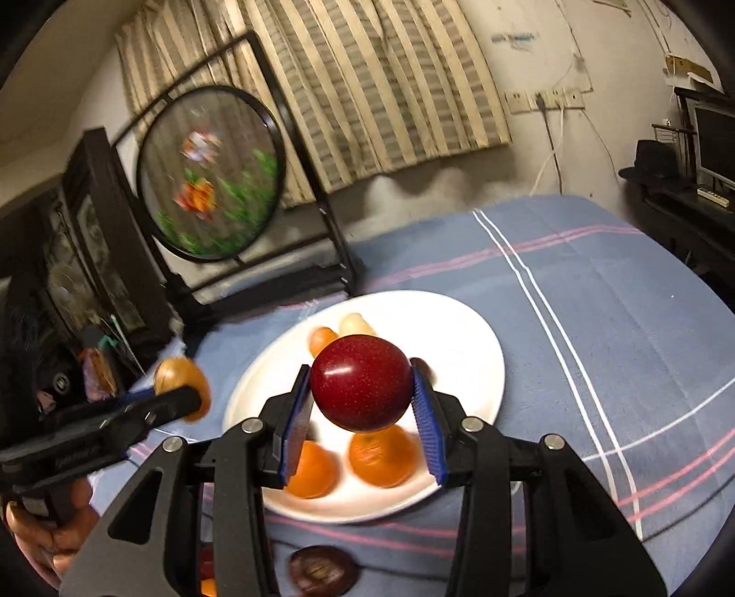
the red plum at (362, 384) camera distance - 101 millimetres.
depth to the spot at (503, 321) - 248 millimetres.
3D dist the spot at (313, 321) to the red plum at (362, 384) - 246 millimetres.
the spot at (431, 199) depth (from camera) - 957 millimetres.
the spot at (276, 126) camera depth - 320 millimetres.
